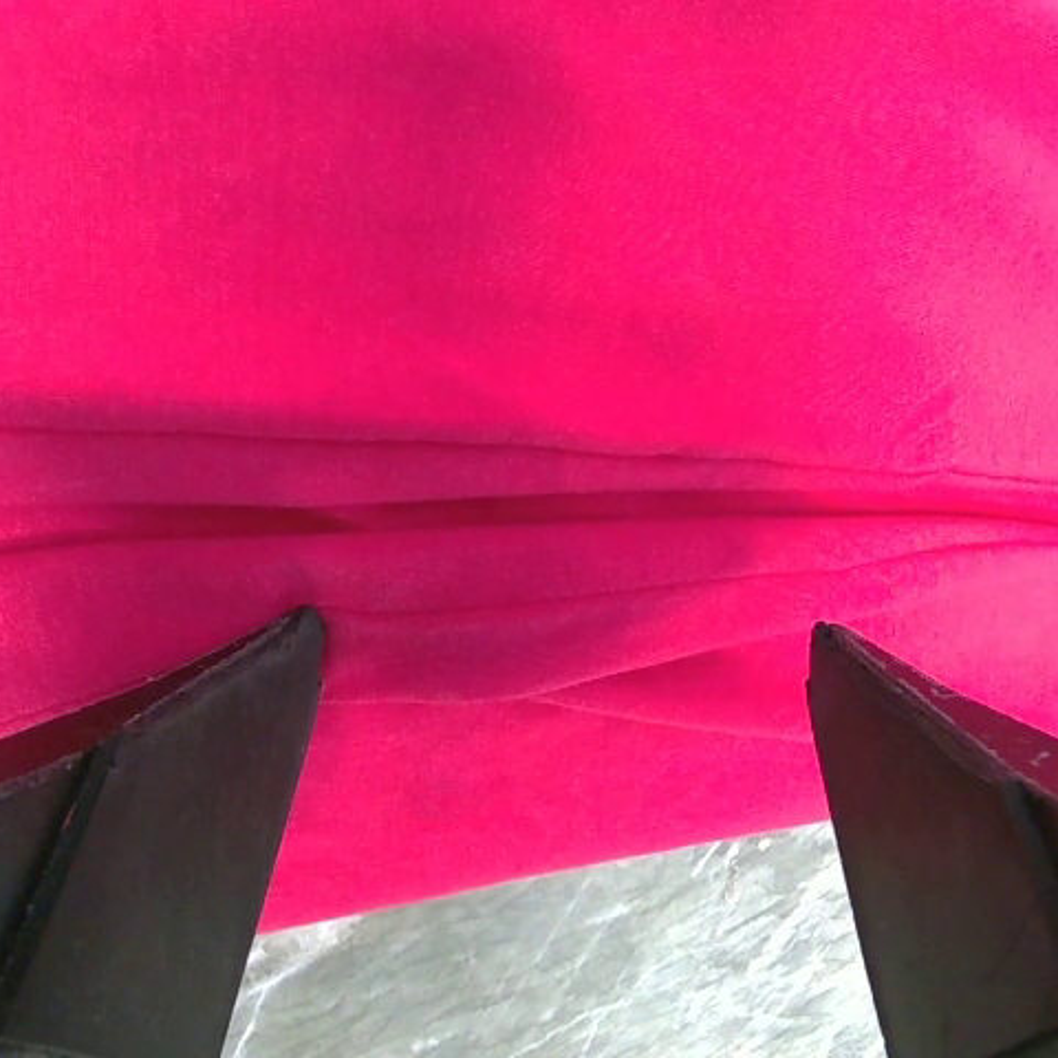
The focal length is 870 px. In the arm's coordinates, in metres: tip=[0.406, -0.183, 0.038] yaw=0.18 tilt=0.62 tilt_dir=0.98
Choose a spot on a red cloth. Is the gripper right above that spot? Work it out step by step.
Red cloth: at (596, 347)
Spot straight below the gripper: (529, 598)
Offset right in the picture ≈ 0.015 m
Offset up in the picture ≈ 0.045 m
Picture right, in the arm's axes = (cos(yaw), sin(yaw)) = (cos(0.18), sin(0.18)) = (0.984, 0.179)
Picture up, in the arm's axes = (-sin(yaw), cos(yaw)) = (-0.179, 0.984)
Move = offset right * picture right + offset up * picture up = 0.015 * (0.984, 0.179) + 0.045 * (-0.179, 0.984) = (0.007, 0.047) m
New position = tip + move = (0.406, -0.183) + (0.007, 0.047) = (0.413, -0.136) m
Distance to move = sqrt(0.007^2 + 0.047^2) = 0.048 m
Lined up (within 0.02 m)? 0.048 >= 0.02, so no
